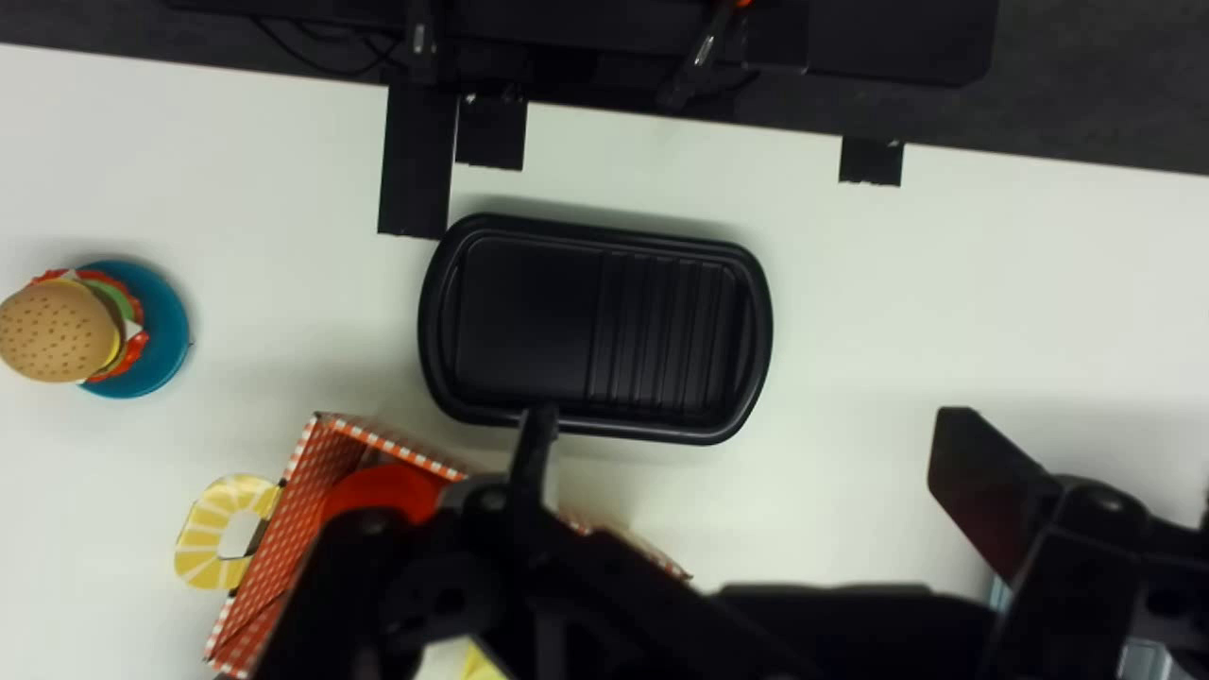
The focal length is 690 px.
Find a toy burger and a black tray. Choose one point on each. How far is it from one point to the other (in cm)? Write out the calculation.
Toy burger: pixel (94, 329), depth ≈ 44.7 cm
Black tray: pixel (606, 322), depth ≈ 52.6 cm
Offset across the image ≈ 33.0 cm
Depth offset = 52.6 − 44.7 = 7.9 cm
Straight-line distance = √(offset across the image² + depth offset²) = √(33.0² + 7.9²) = 33.9 cm
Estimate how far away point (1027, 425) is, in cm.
56.3
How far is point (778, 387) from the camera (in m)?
0.546
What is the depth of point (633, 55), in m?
0.491
